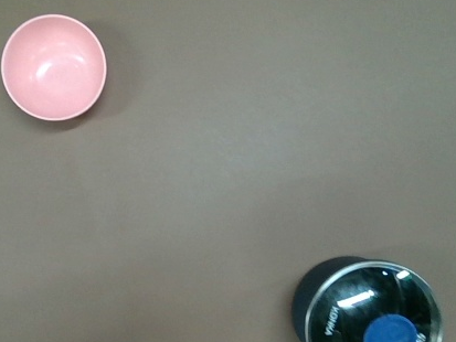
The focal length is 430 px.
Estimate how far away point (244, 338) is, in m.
0.623
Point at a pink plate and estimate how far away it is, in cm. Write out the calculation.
Pixel: (54, 65)
Edges: (1, 67), (106, 67)
Apparent size = 106 - 1 = 105 px
True size ~ 13.8 cm
Depth = focal length * true size / apparent size = 430 * 13.8 / 105 = 56.5 cm
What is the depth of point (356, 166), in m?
0.603
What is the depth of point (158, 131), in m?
0.605
